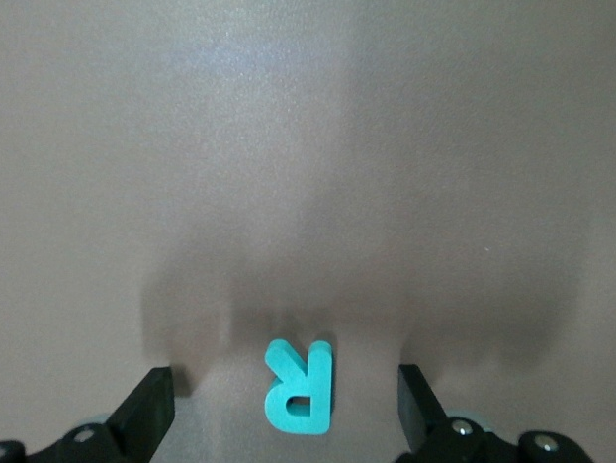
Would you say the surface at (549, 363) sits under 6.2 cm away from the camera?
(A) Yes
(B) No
B

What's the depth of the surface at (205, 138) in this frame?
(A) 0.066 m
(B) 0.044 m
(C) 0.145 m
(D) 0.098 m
C

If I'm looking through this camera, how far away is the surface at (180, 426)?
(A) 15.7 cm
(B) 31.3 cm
A

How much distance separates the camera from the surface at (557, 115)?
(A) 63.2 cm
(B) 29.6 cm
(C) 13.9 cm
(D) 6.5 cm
C

